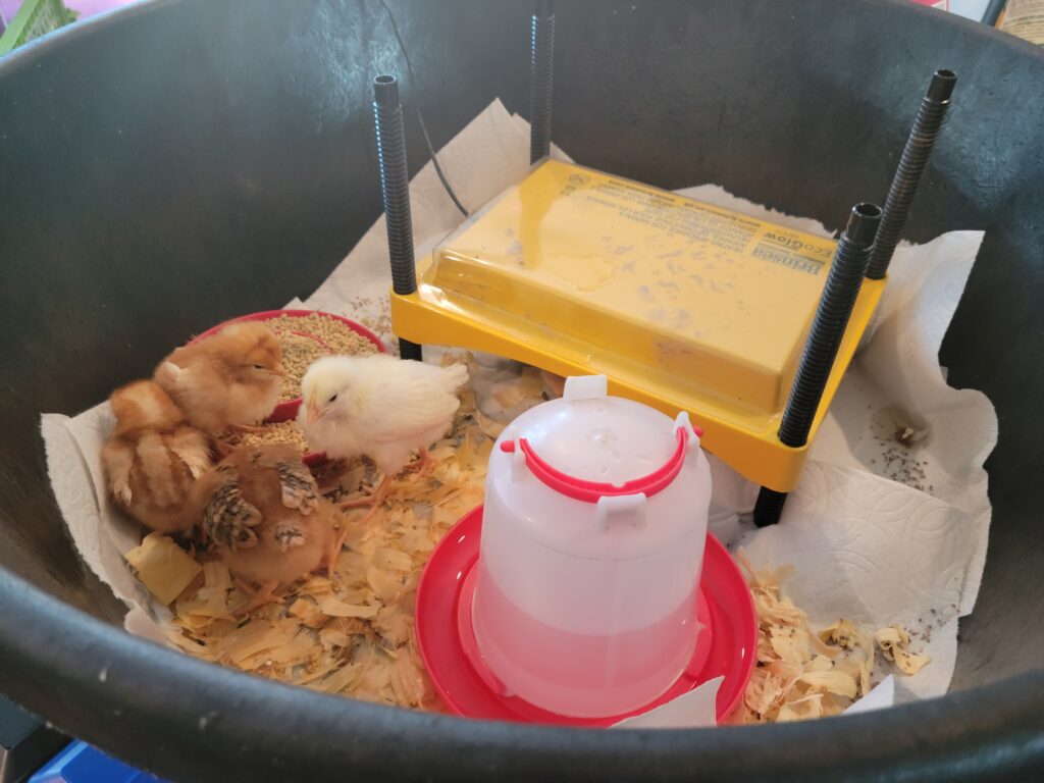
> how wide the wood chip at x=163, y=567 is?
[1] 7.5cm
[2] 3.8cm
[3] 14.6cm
[2]
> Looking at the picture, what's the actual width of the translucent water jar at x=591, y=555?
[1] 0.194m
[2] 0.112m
[2]
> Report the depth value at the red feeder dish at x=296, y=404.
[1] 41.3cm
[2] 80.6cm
[2]
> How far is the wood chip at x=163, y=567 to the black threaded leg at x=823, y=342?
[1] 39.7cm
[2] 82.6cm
[1]
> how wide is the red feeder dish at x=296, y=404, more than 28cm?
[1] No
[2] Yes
[1]
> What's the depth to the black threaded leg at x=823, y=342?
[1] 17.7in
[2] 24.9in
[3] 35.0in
[2]
